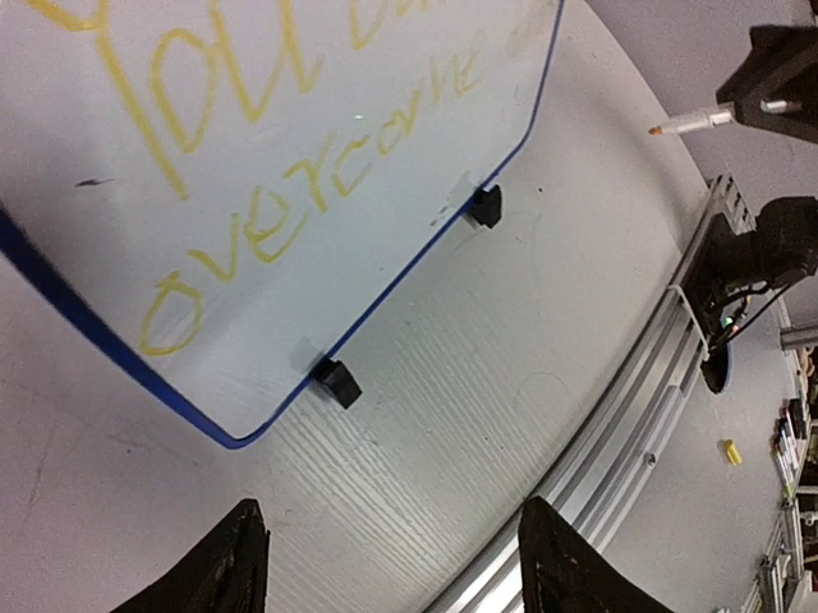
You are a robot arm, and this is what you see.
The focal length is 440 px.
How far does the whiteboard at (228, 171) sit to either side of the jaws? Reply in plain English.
The left/right displacement of the whiteboard relative to the tool tip is 4.1 centimetres left.
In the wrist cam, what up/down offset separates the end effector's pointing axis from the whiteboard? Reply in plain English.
From the hand camera's perspective, the whiteboard is offset from the gripper centerline by 7.3 centimetres up.
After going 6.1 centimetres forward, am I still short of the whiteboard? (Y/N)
N.
